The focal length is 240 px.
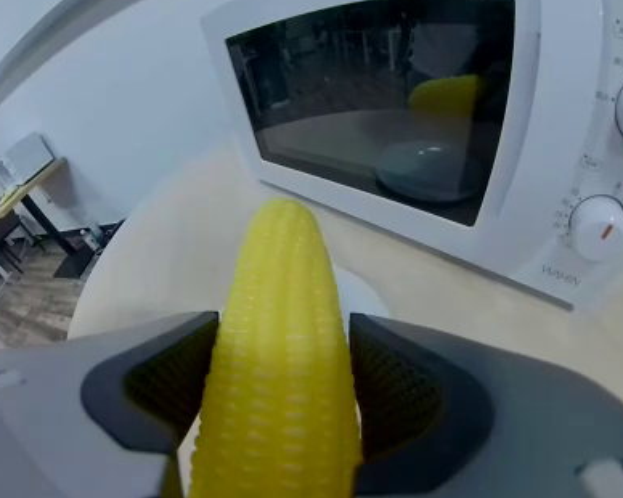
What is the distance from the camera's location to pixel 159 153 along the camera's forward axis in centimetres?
119.9

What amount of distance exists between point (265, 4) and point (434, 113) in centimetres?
17.1

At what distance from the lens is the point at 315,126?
22.4 centimetres

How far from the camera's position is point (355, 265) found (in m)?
0.25

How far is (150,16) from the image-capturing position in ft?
2.09

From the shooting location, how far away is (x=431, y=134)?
159 millimetres

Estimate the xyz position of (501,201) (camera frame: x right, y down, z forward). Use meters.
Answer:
(0.138, -0.028, 0.151)

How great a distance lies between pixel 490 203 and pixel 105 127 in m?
1.76

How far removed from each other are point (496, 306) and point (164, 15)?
4.683 feet

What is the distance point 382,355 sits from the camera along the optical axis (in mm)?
74

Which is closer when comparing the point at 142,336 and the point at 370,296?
the point at 142,336

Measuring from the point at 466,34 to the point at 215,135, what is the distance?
1303mm

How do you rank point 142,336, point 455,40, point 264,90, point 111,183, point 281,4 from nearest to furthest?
1. point 142,336
2. point 455,40
3. point 281,4
4. point 264,90
5. point 111,183

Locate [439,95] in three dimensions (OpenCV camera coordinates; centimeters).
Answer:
(8.9, -9.8, 13.3)

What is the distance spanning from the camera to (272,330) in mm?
81

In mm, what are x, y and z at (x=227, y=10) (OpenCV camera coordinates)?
(-83, -241, 164)

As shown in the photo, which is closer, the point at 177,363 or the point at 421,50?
the point at 177,363

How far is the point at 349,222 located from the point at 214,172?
1.002ft

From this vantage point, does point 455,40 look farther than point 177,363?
Yes

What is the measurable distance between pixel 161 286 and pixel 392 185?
0.29 meters

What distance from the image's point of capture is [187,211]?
14.51 inches

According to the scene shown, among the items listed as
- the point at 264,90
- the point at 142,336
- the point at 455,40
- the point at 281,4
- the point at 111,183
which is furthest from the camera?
the point at 111,183

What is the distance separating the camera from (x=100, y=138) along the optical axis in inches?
42.79
